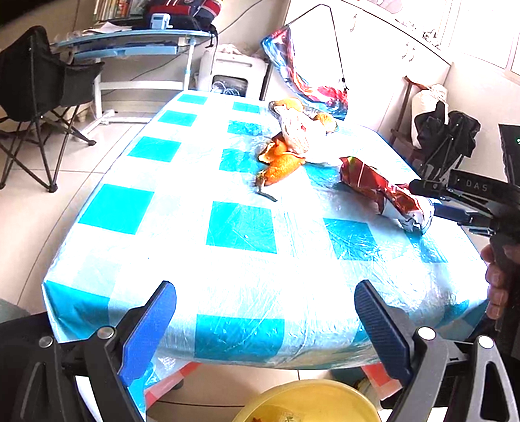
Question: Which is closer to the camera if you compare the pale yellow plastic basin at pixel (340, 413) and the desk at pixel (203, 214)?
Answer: the desk

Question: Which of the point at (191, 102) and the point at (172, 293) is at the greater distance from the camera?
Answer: the point at (191, 102)

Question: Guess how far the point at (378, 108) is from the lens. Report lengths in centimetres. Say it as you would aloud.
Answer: one hundred thirty centimetres

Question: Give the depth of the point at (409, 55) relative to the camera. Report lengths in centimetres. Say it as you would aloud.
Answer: one hundred five centimetres

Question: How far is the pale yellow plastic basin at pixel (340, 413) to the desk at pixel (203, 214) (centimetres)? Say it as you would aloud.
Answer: thirty-seven centimetres

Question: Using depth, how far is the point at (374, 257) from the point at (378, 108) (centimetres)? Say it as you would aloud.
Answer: one hundred forty-six centimetres

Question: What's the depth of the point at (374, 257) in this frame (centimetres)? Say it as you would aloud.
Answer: twenty centimetres

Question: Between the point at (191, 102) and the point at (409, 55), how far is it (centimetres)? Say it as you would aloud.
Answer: one hundred forty-five centimetres

